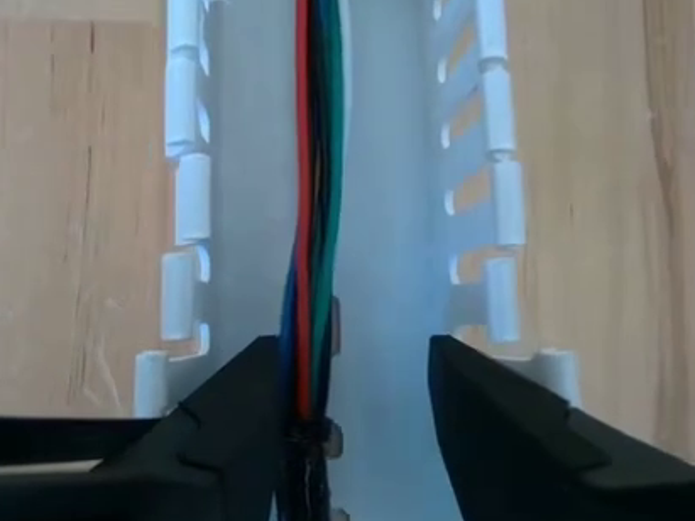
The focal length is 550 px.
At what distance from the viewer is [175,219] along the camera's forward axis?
126 mm

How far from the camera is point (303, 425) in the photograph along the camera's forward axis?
0.342 ft

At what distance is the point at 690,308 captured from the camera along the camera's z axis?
13.8 centimetres

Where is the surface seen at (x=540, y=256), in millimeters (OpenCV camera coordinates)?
(46, -1, 135)

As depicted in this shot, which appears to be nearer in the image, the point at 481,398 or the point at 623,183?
the point at 481,398

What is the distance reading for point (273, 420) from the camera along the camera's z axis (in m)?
0.089

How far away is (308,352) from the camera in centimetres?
10.8

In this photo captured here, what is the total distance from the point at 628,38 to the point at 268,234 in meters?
0.103

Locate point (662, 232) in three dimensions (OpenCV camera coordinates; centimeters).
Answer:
(7.6, -0.7, 13.9)

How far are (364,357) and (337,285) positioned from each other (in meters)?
0.018

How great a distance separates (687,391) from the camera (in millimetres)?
135

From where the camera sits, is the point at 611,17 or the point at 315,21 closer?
the point at 315,21

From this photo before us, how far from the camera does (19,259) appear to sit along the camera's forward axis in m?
0.121

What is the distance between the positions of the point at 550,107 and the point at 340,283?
6.8cm

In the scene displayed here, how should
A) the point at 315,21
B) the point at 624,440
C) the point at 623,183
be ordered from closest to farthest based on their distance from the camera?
1. the point at 624,440
2. the point at 315,21
3. the point at 623,183

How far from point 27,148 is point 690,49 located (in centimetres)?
16.4

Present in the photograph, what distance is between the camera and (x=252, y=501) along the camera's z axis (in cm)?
7.7

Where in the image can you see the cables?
(313,159)
